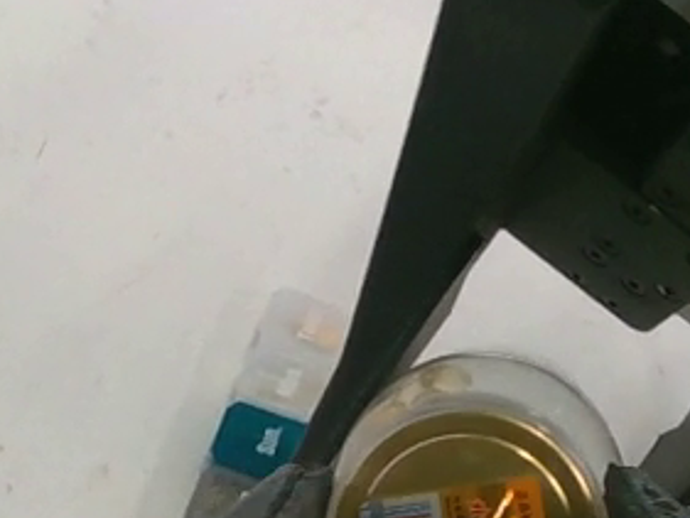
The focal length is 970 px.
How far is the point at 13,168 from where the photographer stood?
17.73 inches

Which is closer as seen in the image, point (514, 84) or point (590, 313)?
point (514, 84)

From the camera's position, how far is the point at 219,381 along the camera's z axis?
16.46 inches

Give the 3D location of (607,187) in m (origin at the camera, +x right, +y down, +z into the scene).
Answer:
(0.046, -0.013, 0.168)

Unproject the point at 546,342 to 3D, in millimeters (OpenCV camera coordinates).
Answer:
(99, 41, 463)

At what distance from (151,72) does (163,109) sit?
0.073 ft

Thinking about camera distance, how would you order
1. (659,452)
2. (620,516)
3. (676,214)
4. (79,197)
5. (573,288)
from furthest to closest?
(573,288)
(79,197)
(659,452)
(676,214)
(620,516)

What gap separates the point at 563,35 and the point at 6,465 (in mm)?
320

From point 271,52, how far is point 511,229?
337 mm

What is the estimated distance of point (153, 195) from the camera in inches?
18.08

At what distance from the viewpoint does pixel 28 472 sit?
15.02 inches

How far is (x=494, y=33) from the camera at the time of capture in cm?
13.1

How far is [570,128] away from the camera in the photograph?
167 mm

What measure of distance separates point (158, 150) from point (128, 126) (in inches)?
0.72

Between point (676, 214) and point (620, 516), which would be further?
point (676, 214)

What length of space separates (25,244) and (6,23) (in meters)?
0.12

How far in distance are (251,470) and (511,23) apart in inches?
10.95

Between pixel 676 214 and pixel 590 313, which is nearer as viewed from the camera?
pixel 676 214

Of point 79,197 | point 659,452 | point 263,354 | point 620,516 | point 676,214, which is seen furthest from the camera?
point 79,197

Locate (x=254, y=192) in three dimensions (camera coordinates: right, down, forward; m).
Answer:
(-0.042, -0.030, 0.472)

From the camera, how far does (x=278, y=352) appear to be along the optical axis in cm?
41.3

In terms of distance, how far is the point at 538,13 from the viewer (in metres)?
0.12

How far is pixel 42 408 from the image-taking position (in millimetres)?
396
